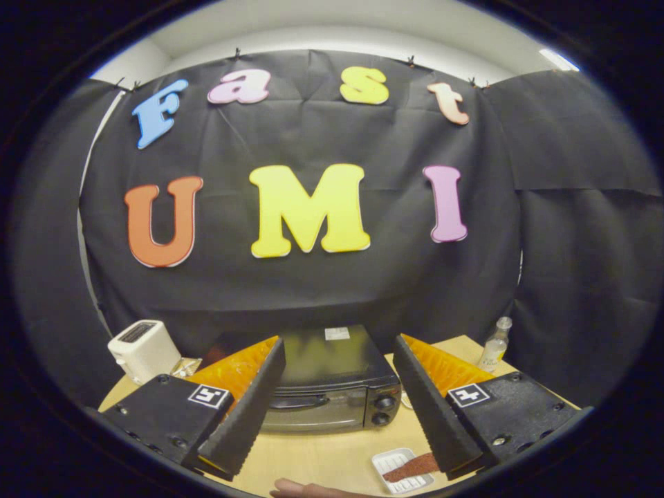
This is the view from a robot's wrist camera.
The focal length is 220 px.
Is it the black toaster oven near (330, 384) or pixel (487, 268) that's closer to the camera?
the black toaster oven near (330, 384)
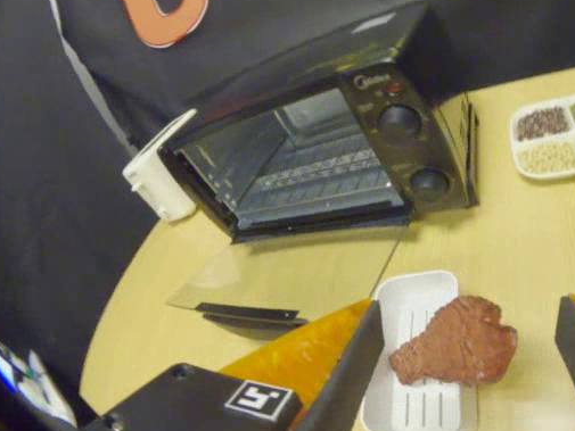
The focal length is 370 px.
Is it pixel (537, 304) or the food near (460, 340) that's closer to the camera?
the food near (460, 340)
